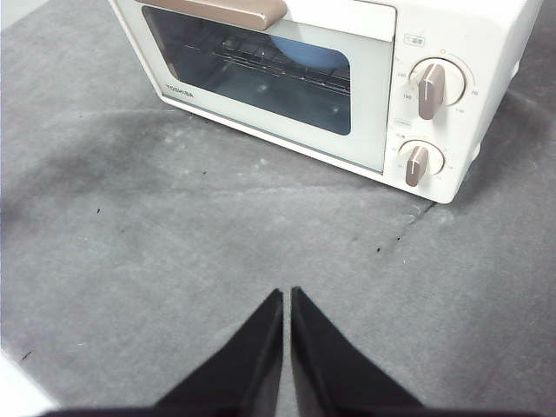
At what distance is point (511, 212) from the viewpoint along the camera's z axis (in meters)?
0.369

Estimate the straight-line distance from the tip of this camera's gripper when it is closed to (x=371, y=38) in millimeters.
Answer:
207

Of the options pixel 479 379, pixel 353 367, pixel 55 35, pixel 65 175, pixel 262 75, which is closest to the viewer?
pixel 353 367

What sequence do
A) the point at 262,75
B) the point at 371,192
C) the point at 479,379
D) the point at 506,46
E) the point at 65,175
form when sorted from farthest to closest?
the point at 65,175
the point at 371,192
the point at 262,75
the point at 479,379
the point at 506,46

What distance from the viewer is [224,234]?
0.401 meters

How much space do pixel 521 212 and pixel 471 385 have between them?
16.9cm

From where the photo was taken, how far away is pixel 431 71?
0.245 m

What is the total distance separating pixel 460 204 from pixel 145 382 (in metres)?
0.327

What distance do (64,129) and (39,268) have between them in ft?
0.708

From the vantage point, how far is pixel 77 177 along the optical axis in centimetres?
47.9

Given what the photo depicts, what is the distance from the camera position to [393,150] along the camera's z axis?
0.331m

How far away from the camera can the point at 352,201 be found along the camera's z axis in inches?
15.77

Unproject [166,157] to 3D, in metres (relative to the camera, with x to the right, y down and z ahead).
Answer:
(-0.144, -0.061, 0.477)

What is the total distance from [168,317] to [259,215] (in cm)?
13.1

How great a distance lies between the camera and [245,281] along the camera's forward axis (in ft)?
1.207

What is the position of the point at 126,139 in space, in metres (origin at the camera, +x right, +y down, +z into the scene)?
(-0.204, -0.087, 0.505)

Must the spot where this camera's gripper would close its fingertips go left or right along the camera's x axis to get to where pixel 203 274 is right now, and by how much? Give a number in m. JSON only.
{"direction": "left", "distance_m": 0.080}

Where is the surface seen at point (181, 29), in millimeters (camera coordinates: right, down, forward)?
(-104, -178, 395)

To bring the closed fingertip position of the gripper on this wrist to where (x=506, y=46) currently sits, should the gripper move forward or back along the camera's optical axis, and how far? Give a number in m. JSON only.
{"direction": "forward", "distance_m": 0.097}

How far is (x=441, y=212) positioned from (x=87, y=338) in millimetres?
351

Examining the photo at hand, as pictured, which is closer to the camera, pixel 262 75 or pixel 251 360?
pixel 251 360

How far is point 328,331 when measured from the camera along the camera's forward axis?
93 mm

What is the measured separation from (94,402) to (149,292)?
0.099 meters

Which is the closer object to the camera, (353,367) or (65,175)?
(353,367)

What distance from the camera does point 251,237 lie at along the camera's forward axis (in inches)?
15.54

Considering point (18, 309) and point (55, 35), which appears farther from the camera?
point (55, 35)

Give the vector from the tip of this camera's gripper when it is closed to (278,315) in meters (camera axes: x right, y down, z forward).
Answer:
(-0.003, -0.001, -0.020)
